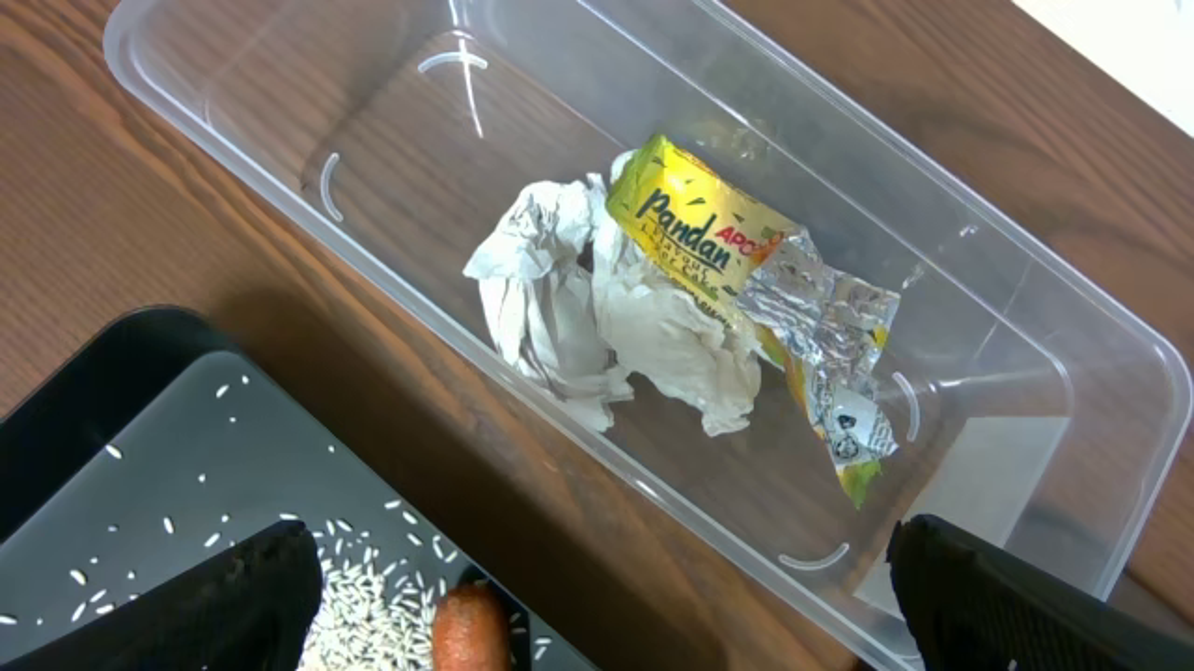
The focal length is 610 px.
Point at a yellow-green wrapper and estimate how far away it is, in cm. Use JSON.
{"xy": [719, 233], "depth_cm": 23.9}
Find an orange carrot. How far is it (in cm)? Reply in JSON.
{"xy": [471, 634], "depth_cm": 21.0}
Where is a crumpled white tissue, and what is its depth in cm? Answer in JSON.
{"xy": [579, 308], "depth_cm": 23.9}
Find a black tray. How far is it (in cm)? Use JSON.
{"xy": [112, 429], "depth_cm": 23.3}
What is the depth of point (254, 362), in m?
0.241
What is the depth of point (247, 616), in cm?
8.1
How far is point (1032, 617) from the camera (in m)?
0.062
